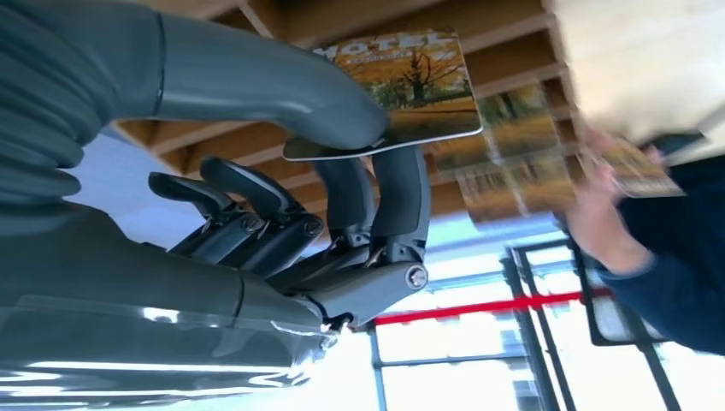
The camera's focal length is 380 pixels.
Q: Which object lies further away from the lens, the spot at (492, 98) or the spot at (287, 179)?
A: spot at (287, 179)
Q: Any idea how far the spot at (480, 79) is from the spot at (495, 95)? (Unit: metres) Just the number.
A: 0.014
Q: I'd like the distance from the camera to the spot at (160, 131). (Unit: metres) Just the number.
A: 0.200
Q: Need to know if the spot at (189, 158) is further from the camera than the spot at (480, 79). (yes/no)
A: yes
Q: At what distance from the camera does the spot at (502, 141) appear? (Unit: metres) Just the number.
A: 0.180
Q: Find the distance between the spot at (495, 95) and the camera. (Unit: metres) Just the number.
A: 0.181
Q: how far apart the spot at (160, 131) and the spot at (502, 141)
(Unit: metres) Just the number.
A: 0.174
Q: In the actual world, the spot at (189, 158) is how far from the spot at (287, 179)? (Unit: metres) Just the number.
A: 0.057
